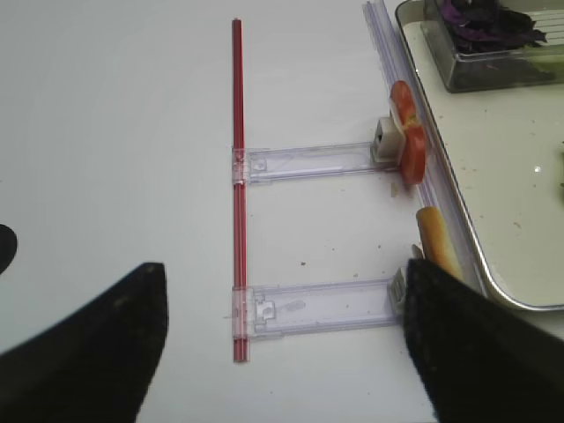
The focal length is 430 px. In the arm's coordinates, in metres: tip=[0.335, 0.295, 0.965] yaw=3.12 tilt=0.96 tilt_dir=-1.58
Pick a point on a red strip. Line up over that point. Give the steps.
Red strip: pixel (240, 198)
Where the gripper would land: (288, 401)
Gap right in the image ≈ -0.042 m
Gap up in the image ≈ 0.165 m
Image right, in the arm's axes = (cos(yaw), sin(yaw)) = (cos(3.12), sin(3.12)) = (-1.000, 0.022)
Image up, in the arm's axes = (-sin(yaw), cos(yaw)) = (-0.022, -1.000)
Move = gap right × image right + gap up × image up = -0.042 × (-1.000, 0.022) + 0.165 × (-0.022, -1.000) = (0.038, -0.166) m
Goal = tip + move = (0.335, 0.295) + (0.038, -0.166) = (0.373, 0.129) m
Length of the move = √(0.038² + (-0.166)²) = 0.170 m
Lined up before moving (within 0.02 m)? 0.170 ≥ 0.02, so no
